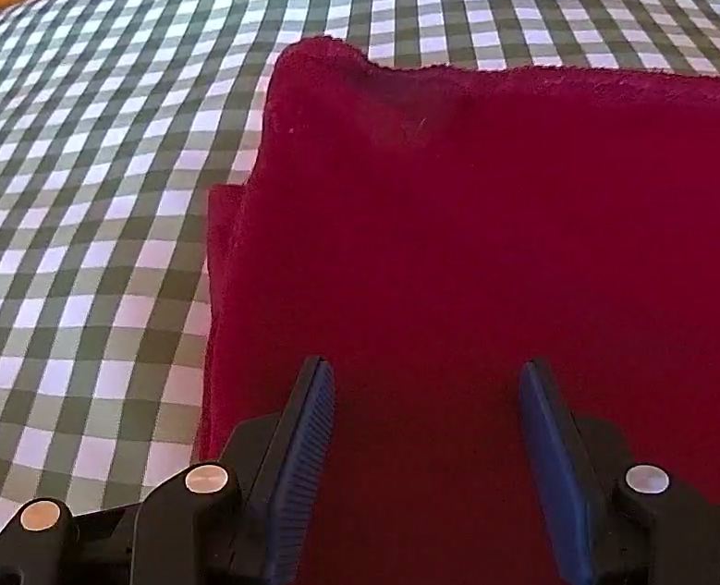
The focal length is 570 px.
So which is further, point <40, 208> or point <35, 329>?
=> point <40, 208>
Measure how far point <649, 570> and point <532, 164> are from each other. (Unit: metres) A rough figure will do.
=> ~0.14 m
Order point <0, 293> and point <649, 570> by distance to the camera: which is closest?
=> point <649, 570>
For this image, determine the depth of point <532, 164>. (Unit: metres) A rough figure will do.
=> ~0.18 m
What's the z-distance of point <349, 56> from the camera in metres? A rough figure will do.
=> ~0.20 m
